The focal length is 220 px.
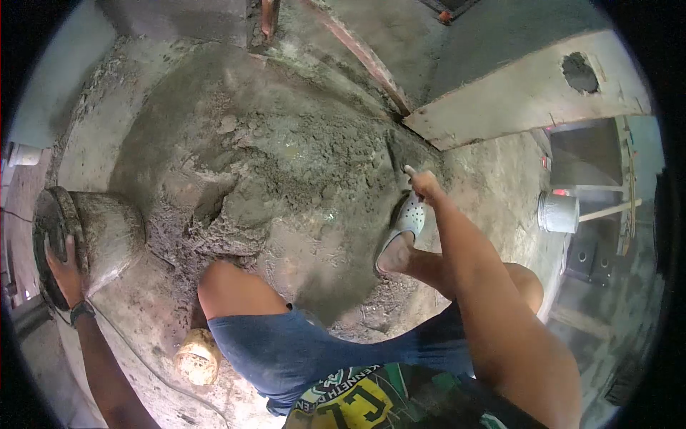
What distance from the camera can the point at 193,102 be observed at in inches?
21.26

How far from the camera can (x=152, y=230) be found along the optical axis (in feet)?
1.805

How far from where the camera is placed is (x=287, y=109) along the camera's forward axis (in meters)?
0.599

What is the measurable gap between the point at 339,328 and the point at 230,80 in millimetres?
942

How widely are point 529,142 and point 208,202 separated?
1.986 meters

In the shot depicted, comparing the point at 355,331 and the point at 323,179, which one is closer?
the point at 323,179

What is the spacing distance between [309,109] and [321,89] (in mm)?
99

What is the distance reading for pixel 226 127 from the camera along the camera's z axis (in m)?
0.560

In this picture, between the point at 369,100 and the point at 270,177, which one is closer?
the point at 270,177

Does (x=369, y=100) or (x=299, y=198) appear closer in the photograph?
(x=299, y=198)

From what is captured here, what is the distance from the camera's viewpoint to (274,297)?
41.0 centimetres

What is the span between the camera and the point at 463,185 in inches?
34.08

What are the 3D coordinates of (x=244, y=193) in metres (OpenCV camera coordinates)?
(-0.235, -0.076, 0.536)

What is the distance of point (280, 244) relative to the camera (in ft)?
2.142

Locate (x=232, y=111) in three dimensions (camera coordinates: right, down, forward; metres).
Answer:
(-0.316, -0.343, 0.562)

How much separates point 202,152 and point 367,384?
2.293 feet

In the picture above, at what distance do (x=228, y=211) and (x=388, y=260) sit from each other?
19.22 inches

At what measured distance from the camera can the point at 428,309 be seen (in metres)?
0.880

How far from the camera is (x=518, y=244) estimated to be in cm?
108.2

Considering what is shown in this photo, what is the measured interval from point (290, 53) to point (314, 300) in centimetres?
88.4

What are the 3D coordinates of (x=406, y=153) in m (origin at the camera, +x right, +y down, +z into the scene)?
(0.241, -0.235, 0.690)
